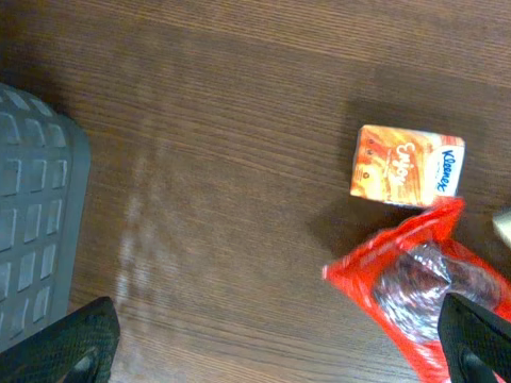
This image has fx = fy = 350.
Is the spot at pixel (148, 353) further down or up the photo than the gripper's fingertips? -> In the photo, the spot at pixel (148, 353) appears further down.
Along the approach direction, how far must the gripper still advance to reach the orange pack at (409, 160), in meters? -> The orange pack at (409, 160): 0.16 meters.
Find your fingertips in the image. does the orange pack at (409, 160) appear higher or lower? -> The orange pack at (409, 160) is higher in the image.
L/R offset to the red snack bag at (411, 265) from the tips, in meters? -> Close to 0.09 meters to the right.
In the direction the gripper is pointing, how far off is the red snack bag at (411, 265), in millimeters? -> The red snack bag at (411, 265): 129 millimeters.
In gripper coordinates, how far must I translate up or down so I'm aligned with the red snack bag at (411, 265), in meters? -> Move 0.08 meters down.
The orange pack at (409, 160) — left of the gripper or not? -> nope
